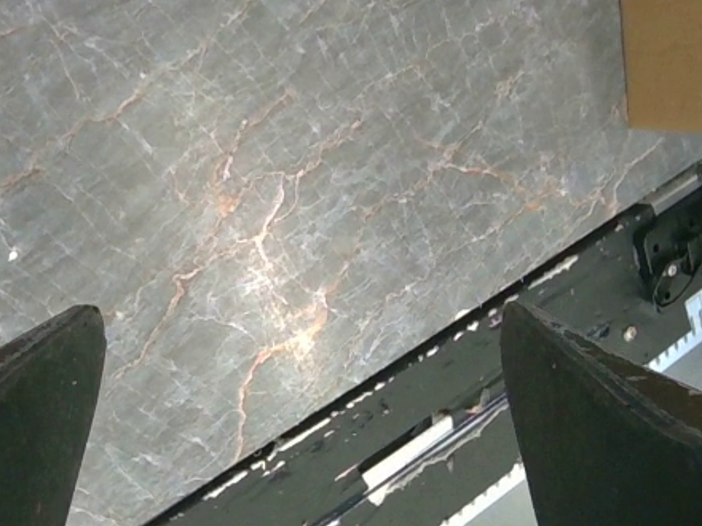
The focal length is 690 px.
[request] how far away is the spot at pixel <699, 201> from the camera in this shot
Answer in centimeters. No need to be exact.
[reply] 52 centimeters
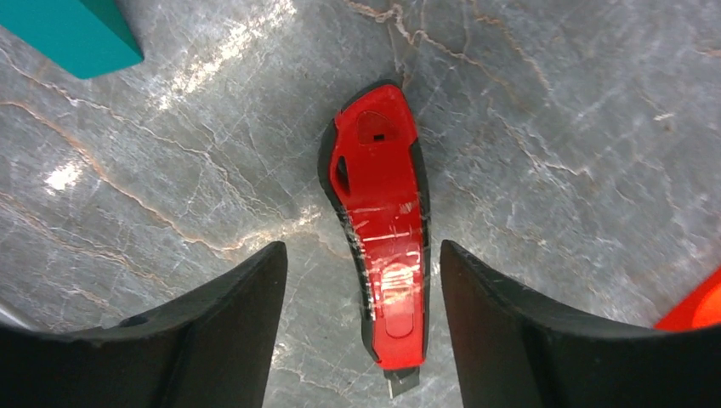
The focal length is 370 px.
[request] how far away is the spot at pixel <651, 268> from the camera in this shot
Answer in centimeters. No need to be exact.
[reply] 19 centimeters
